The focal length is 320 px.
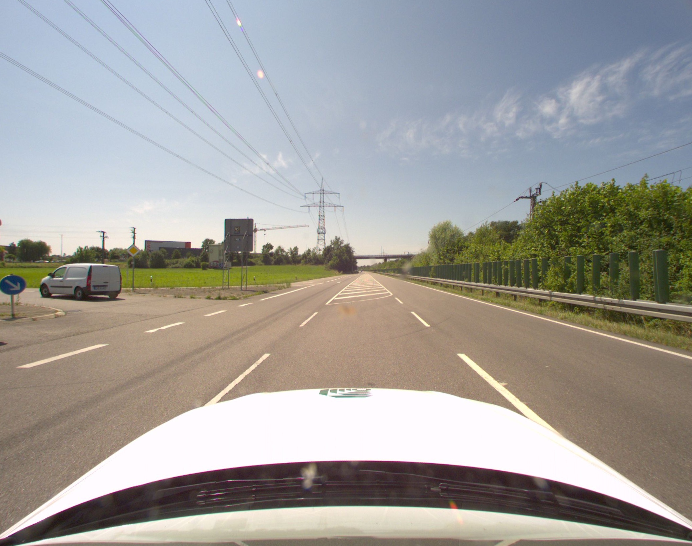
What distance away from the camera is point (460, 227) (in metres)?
39.0

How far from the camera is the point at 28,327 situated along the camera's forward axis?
8467 mm

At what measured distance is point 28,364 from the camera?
5285 millimetres

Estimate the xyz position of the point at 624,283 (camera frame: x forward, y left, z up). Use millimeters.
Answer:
(8639, -7421, -275)

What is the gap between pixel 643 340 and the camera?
6.59m

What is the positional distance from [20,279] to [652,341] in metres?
16.5

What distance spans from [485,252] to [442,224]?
14.3 meters

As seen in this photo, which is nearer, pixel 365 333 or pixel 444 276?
pixel 365 333

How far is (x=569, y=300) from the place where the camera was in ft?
33.6

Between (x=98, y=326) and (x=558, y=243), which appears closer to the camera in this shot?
(x=98, y=326)

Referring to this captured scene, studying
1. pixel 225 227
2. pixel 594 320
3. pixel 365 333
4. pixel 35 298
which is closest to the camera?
pixel 365 333

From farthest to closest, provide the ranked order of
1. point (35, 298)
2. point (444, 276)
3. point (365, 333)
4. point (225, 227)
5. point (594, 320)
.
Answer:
point (444, 276) > point (225, 227) > point (35, 298) > point (594, 320) > point (365, 333)

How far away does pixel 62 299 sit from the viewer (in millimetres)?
15311

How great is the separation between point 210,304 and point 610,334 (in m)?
14.6

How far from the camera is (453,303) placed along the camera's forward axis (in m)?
14.3

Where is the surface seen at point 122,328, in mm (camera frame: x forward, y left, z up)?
(8692, 6184, -1501)

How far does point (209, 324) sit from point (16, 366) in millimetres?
4359

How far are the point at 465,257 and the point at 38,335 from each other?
28733 millimetres

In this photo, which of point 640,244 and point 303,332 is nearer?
point 303,332

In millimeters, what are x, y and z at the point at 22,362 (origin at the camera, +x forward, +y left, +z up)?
(5436, 5618, -1532)

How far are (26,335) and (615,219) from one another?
18715 mm

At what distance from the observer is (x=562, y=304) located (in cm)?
1066

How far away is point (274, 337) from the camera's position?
7.39 m
